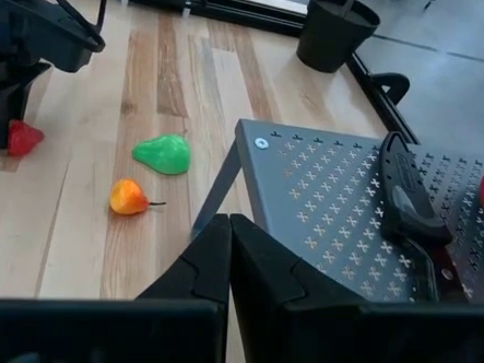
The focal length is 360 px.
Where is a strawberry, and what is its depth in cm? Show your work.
Position in the image: (26, 135)
Edge pixels: (8, 137), (42, 140)
Span in the image = √((42 - 8)² + (140 - 137)²) = 34 px
Real span ≈ 3.2 cm
Depth = focal length × real span / span in the image = 360 × 3.2 / 34 = 33.9 cm
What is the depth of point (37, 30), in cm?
27.4
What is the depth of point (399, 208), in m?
0.20
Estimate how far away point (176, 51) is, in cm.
54.1
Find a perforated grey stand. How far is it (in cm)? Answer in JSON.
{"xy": [308, 167], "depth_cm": 22.3}
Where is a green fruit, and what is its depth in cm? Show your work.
Position in the image: (163, 151)
Edge pixels: (132, 154), (189, 154)
Span in the image = 189 - 132 = 57 px
Real span ≈ 6.0 cm
Depth = focal length × real span / span in the image = 360 × 6.0 / 57 = 37.9 cm
